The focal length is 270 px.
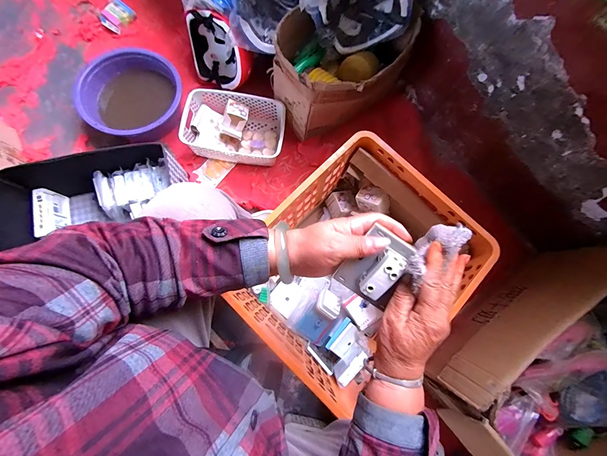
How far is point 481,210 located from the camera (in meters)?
0.899

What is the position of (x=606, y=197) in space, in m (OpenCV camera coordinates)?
(0.697, -0.070, 0.630)

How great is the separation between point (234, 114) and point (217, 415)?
0.789 metres

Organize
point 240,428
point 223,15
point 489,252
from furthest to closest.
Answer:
point 223,15 > point 489,252 > point 240,428

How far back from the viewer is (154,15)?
1013mm

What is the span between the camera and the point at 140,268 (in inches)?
11.07

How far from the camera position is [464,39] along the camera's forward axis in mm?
673

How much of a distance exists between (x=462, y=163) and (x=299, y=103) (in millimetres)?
577

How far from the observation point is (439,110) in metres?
0.855

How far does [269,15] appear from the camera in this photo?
0.759 meters

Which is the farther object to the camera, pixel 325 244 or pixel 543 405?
pixel 543 405

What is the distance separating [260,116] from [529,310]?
90.7cm

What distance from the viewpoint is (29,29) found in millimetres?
1006

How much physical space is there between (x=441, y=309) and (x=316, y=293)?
501 mm

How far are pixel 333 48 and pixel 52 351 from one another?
83.1 cm

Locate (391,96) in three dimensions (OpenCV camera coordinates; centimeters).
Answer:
(29.6, -44.4, 92.3)

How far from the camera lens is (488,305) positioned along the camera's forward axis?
741mm

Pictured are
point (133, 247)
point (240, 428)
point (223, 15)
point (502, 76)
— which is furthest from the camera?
point (223, 15)

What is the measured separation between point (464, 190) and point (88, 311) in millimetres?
1001

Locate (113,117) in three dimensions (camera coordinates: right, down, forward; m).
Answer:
(-0.655, -0.381, 0.941)

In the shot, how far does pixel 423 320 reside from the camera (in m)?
0.272
